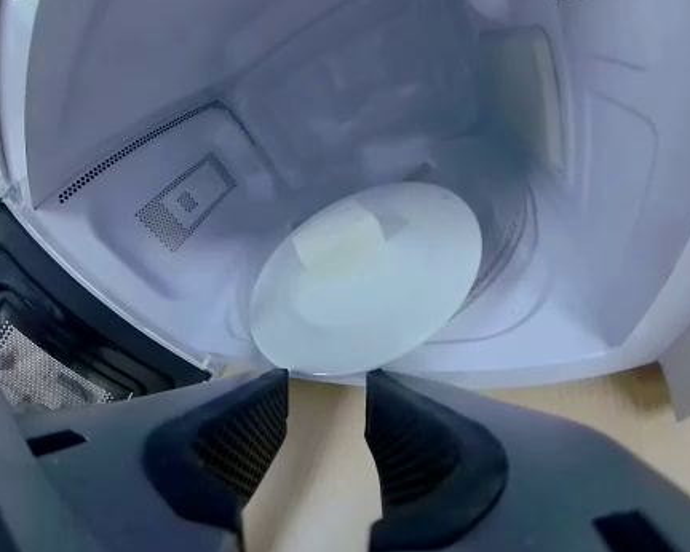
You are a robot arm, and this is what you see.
Can you see whether the spot at pixel (x=122, y=200) or the spot at pixel (x=312, y=126) is farther from the camera? Answer in a sentence.
I think the spot at pixel (x=312, y=126).
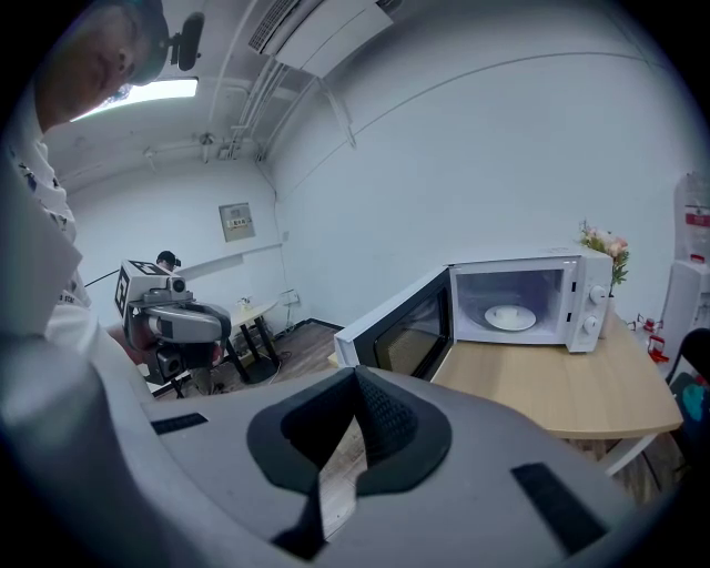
Can you see whether the spot at pixel (x=217, y=220) or the dish located at (x=511, y=317) is farther from the camera? Answer in a sentence.
I think the spot at pixel (x=217, y=220).
